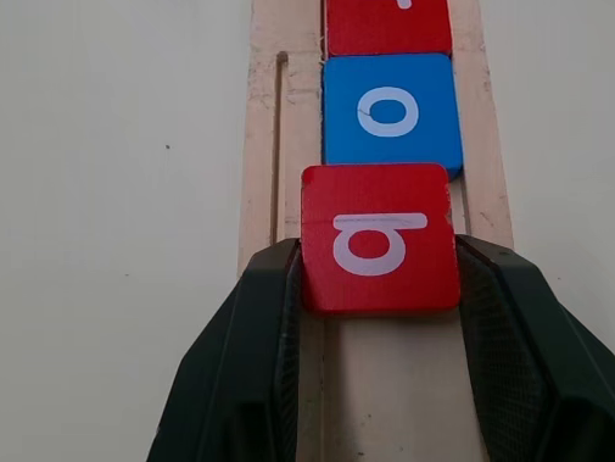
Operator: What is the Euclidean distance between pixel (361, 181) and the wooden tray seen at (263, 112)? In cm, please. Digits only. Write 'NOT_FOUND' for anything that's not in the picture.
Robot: 3.6
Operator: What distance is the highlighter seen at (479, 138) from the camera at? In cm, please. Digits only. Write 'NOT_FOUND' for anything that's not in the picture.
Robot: NOT_FOUND
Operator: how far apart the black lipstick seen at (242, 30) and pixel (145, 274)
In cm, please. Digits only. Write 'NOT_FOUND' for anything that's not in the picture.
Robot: NOT_FOUND
